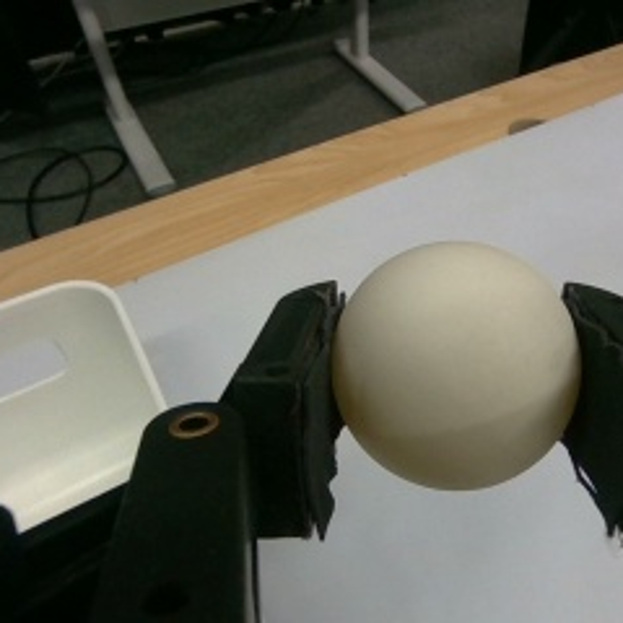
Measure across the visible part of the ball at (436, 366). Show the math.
Actual size ≈ 4.0 cm
Edges: (333, 366), (580, 366)
Size in the image = 580 - 333 = 247 px
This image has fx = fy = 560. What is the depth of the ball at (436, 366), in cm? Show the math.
Depth = focal length * actual size / size in the image = 560 * 4.0 / 247 = 9.1 cm
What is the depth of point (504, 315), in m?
0.086
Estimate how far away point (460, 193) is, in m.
0.404
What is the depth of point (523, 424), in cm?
8.5
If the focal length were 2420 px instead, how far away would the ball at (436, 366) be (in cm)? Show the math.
Depth = focal length * actual size / size in the image = 2420 * 4.0 / 247 = 39.2 cm
